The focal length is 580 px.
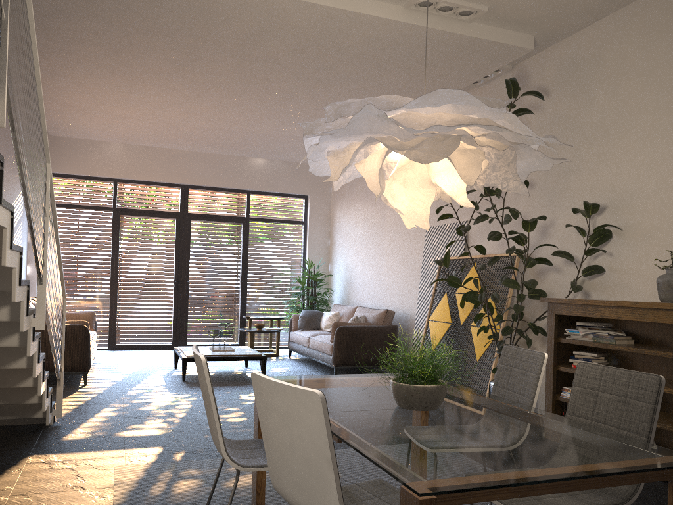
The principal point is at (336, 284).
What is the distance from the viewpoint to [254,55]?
18.5 feet

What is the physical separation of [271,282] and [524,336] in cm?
639

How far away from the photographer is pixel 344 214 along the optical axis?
1048cm

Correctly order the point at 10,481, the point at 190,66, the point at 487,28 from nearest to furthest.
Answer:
the point at 10,481, the point at 487,28, the point at 190,66

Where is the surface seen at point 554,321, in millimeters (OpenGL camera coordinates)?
(1786, -306, -4770)

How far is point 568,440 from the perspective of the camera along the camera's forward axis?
1.97 meters

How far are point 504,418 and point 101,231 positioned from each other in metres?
9.00

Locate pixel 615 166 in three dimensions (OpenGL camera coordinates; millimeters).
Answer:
(2279, 962, -4754)

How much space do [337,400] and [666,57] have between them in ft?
12.3

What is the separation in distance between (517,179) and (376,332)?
5.53 meters

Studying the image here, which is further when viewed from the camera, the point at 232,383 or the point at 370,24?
the point at 232,383

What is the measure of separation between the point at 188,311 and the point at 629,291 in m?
7.62

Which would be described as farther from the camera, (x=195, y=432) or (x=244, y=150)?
(x=244, y=150)

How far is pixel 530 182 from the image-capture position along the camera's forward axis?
5.74 metres

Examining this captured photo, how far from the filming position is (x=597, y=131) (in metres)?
4.95

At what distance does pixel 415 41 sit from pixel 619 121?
73.7 inches

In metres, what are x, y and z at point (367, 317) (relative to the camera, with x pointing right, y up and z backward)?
(0.44, -0.46, -8.24)

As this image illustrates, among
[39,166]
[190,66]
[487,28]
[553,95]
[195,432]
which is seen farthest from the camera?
[190,66]

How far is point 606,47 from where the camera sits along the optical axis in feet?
16.0

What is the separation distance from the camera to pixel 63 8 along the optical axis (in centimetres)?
478

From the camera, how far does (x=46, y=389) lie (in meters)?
4.27

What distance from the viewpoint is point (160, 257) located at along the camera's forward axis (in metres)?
10.2
